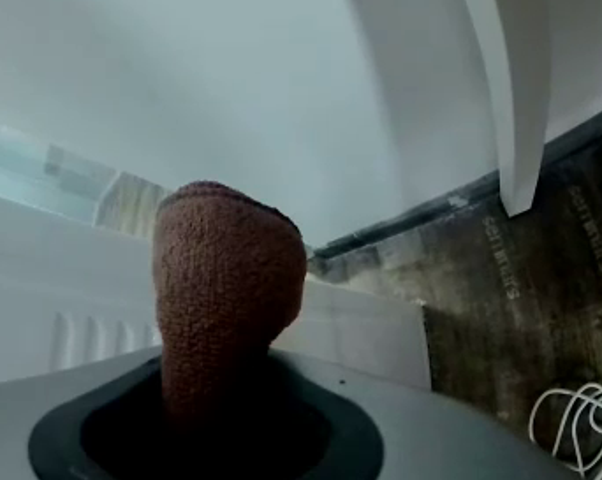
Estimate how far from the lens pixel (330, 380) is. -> The distance between the camera and pixel (330, 380) comes out to 83 mm.
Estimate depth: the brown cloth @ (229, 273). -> The brown cloth @ (229, 273) is at a depth of 84 mm.
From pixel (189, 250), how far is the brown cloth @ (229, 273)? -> A string stretched from pixel (189, 250) to the brown cloth @ (229, 273) would measure 15 mm.
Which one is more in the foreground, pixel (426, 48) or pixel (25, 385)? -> Of pixel (426, 48) and pixel (25, 385), the lower depth value goes to pixel (25, 385).
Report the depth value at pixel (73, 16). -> Along the camera's viewing axis, pixel (73, 16) is 125 mm out.
